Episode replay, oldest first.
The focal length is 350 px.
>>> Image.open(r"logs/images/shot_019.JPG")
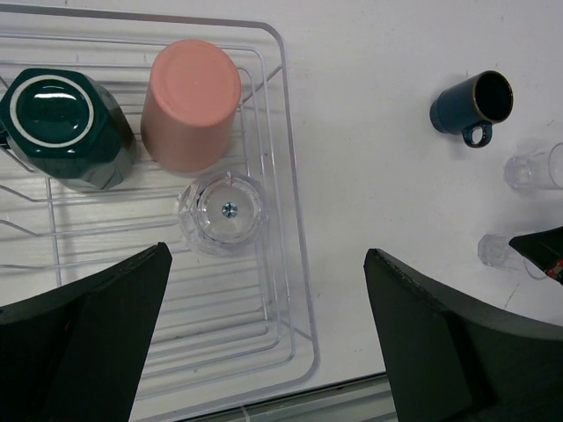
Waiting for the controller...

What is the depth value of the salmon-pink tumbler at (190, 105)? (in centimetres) 23.0 centimeters.
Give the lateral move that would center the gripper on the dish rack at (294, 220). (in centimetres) 2.0 centimeters to the right.
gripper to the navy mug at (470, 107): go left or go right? Right.
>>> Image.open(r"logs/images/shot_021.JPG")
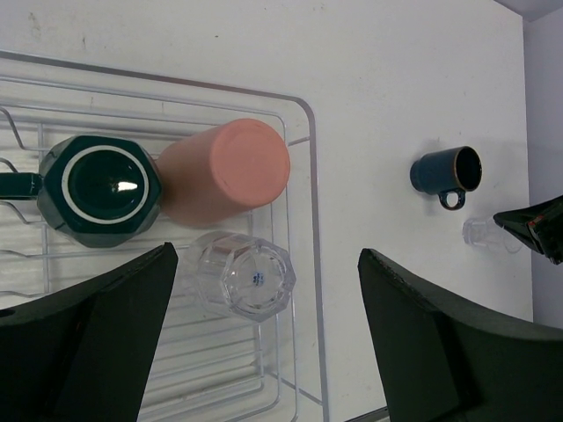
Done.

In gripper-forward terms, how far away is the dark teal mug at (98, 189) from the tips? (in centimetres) 5.5 centimeters.
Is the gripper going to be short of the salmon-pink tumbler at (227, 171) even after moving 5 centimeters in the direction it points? Yes.
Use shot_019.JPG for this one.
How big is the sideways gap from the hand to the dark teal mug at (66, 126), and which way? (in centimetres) 13.4 centimeters to the left.
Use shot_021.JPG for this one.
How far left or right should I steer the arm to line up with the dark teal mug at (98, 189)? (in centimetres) 10.0 centimeters to the left.
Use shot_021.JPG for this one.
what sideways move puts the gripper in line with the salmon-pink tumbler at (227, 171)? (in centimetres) 2.9 centimeters to the left.
